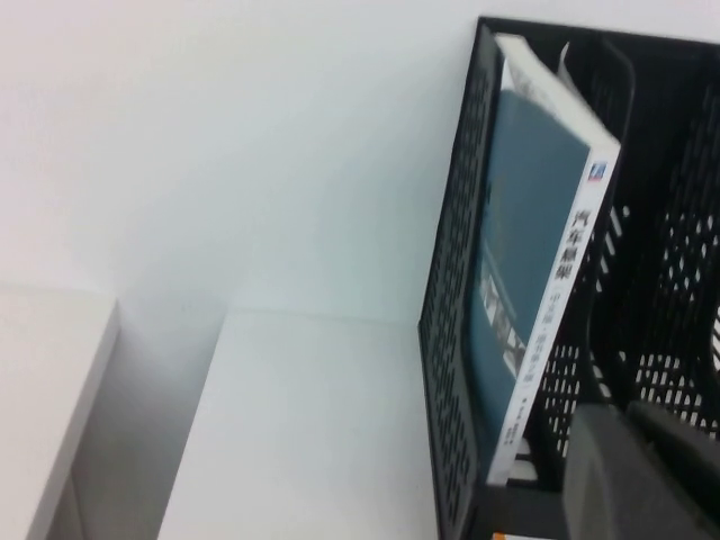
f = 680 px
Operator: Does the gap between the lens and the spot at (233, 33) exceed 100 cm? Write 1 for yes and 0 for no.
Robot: 0
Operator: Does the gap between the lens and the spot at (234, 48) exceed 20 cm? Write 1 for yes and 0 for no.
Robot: 1
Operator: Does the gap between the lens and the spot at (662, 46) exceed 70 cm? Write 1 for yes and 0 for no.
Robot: 0
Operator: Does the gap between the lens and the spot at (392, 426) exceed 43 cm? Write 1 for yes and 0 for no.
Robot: 1
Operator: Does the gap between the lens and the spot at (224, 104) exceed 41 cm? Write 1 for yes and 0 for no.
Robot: 1
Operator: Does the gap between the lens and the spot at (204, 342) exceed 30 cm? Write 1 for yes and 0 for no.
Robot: 1
